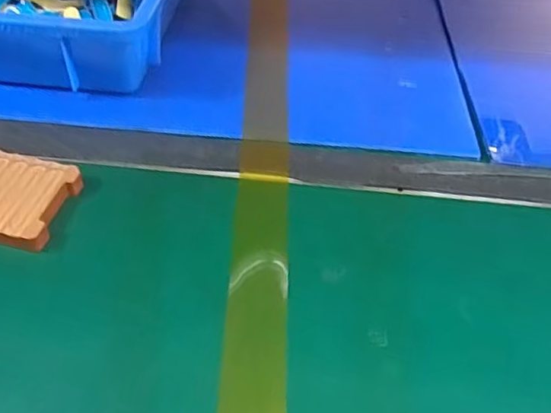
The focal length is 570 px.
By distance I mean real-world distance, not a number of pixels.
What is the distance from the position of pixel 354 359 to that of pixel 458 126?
9.92 inches

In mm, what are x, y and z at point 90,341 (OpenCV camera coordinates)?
(-114, 83, 346)

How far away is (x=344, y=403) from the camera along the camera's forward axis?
33.0 cm

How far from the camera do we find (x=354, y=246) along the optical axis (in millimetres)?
407

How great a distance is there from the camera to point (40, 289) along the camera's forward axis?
1.210 ft

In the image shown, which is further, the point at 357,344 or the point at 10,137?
the point at 10,137

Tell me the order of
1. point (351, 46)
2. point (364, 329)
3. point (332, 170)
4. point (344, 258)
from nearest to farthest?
1. point (364, 329)
2. point (344, 258)
3. point (332, 170)
4. point (351, 46)

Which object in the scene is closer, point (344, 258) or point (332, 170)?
point (344, 258)

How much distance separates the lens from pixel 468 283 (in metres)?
0.39

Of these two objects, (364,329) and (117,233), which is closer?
(364,329)

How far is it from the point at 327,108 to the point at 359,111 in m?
0.03

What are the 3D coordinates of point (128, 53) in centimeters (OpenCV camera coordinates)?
(-12.8, -13.3, 48.2)

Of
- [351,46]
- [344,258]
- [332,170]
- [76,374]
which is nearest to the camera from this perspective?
[76,374]

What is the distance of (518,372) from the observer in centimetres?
35.1

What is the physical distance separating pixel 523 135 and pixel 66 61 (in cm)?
39.5

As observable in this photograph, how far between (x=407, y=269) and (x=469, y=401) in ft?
0.30

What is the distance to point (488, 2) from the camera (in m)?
0.67

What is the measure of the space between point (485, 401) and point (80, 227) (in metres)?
0.28

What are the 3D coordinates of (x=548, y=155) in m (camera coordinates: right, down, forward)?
(0.219, -0.042, 0.484)

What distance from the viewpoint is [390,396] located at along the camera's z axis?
0.34 m

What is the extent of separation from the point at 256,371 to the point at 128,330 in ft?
0.39

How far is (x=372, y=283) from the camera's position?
38.9 centimetres

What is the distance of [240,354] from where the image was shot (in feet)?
0.89
